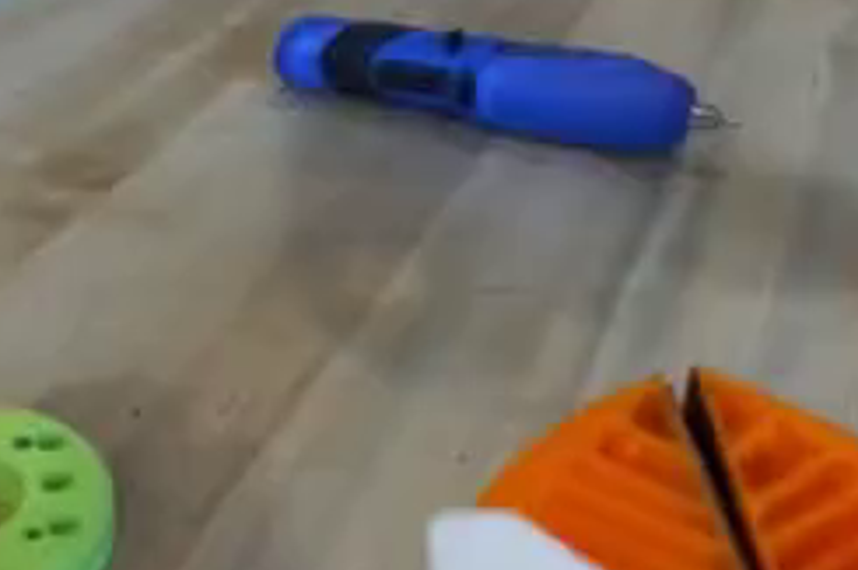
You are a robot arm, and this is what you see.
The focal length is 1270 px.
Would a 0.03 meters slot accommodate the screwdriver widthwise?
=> No.
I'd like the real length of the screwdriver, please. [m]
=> 0.231 meters.
